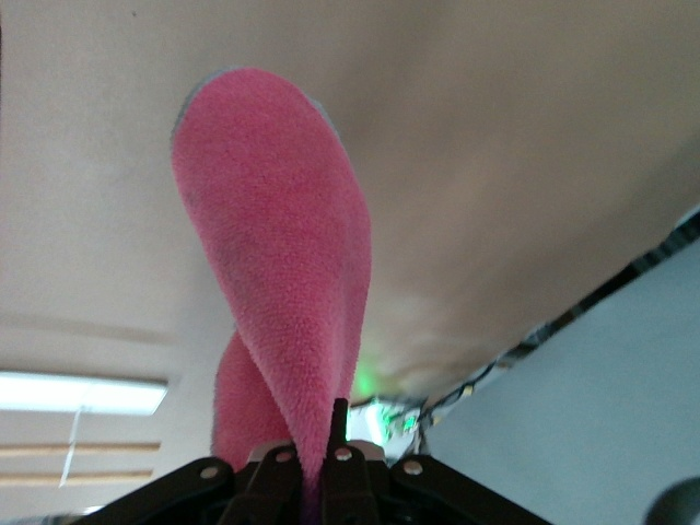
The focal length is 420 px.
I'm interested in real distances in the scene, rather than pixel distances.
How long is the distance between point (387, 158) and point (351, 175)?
26.3 cm

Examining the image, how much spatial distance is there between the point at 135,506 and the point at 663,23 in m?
0.520

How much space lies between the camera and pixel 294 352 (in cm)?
13.2

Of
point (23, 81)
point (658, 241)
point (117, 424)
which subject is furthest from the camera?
point (117, 424)

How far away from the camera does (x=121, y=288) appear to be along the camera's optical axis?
50.8 centimetres

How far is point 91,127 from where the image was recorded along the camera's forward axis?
0.355m

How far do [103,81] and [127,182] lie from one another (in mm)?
98

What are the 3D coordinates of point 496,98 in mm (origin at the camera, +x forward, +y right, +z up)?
(410, 139, 161)

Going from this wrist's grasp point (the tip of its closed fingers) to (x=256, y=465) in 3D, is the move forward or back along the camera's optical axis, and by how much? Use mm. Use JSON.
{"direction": "back", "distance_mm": 45}

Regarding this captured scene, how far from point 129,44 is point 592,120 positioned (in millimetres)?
449

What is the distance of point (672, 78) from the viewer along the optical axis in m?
0.432

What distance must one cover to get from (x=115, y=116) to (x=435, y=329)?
572 millimetres

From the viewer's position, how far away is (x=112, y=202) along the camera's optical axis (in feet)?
1.362

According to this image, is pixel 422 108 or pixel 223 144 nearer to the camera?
pixel 223 144

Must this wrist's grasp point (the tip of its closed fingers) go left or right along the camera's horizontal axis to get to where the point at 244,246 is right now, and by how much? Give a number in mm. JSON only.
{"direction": "left", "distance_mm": 26}

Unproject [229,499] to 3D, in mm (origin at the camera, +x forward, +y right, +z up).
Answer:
(107, -32, -60)

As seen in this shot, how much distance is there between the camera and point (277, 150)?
16.1 cm

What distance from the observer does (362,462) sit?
115 mm

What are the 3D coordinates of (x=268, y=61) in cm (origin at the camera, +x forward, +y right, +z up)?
(34.2, -6.9, 16.5)

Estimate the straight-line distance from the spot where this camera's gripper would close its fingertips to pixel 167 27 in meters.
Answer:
0.304

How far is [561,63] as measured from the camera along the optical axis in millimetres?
394

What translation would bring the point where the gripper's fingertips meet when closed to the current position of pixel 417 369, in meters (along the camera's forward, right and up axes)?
(0.687, 0.140, -0.151)

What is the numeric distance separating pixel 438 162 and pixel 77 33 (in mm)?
333

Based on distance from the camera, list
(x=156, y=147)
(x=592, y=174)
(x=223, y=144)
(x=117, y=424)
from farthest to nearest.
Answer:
(x=117, y=424)
(x=592, y=174)
(x=156, y=147)
(x=223, y=144)

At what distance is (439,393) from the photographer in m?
0.977

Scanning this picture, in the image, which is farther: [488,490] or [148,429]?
[148,429]

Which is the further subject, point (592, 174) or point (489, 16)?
point (592, 174)
